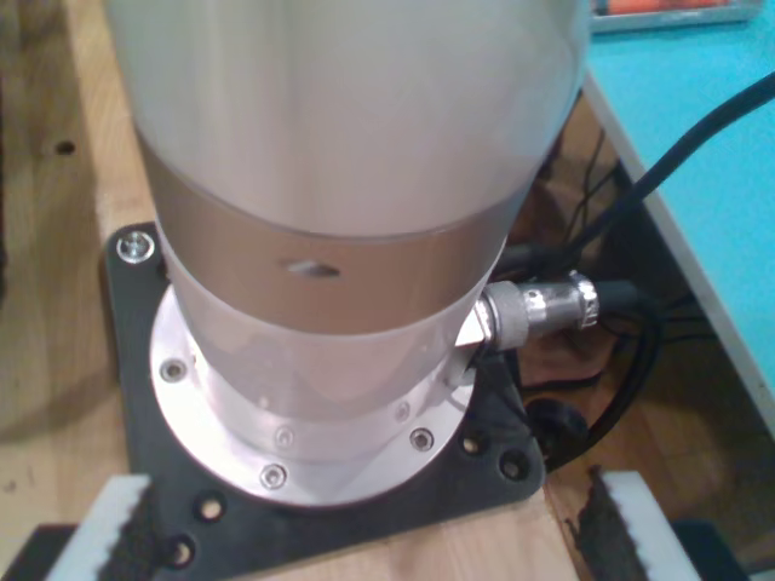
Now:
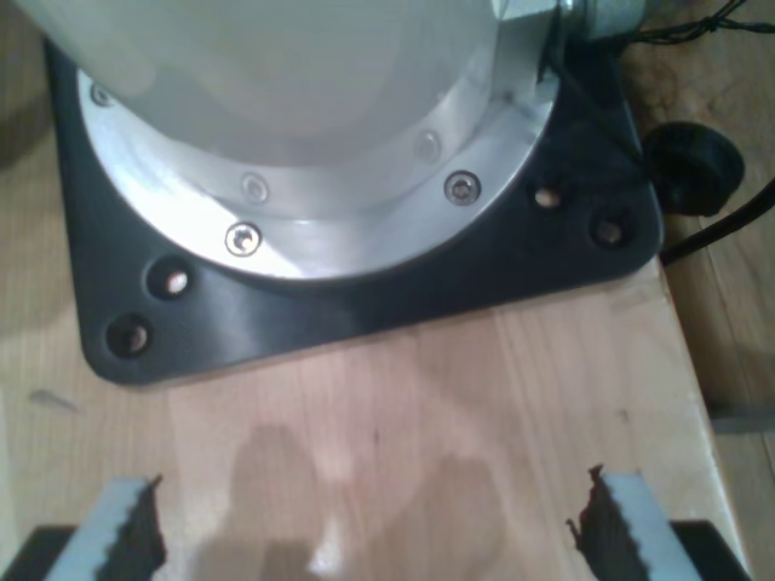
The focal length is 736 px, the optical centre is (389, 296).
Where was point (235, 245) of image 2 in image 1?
[267, 480]
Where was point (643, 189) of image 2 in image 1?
[530, 441]
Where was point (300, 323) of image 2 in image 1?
[307, 538]
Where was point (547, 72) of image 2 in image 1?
[471, 367]
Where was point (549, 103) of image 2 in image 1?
[471, 385]
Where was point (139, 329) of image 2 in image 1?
[182, 546]
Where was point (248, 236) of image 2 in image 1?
[276, 474]
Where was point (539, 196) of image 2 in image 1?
[465, 444]
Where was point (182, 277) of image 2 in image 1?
[215, 505]
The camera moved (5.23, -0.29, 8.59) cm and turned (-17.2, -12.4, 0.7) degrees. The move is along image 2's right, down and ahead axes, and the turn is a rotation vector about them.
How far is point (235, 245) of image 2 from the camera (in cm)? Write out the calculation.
Same point in image 1: (267, 480)
Lens distortion: small
Without the rotation = (267, 480) rotated by (17.2, 12.4, -0.7) degrees = (431, 254)
Parallax in x = 431 - 235 = 196 px
Pixels from centre = 431 - 389 = 42 px
Depth = (focal length * move right - pixels from centre * move ahead) / parallax = (736 * 5.23 - 42 * 8.59) / 196 = (3849.28 - 360.78) / 196 = 3488.5 / 196 = 17.8 cm
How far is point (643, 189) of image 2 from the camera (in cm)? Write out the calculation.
Same point in image 1: (530, 441)
Lens distortion: small
Without the rotation = (530, 441) rotated by (17.2, 12.4, -0.7) degrees = (703, 216)
Parallax in x = 703 - 643 = 60 px
Pixels from centre = 703 - 389 = 314 px
Depth = (focal length * move right - pixels from centre * move ahead) / parallax = (736 * 5.23 - 314 * 8.59) / 60 = (3849.28 - 2697.26) / 60 = 1152.02 / 60 = 19.2 cm
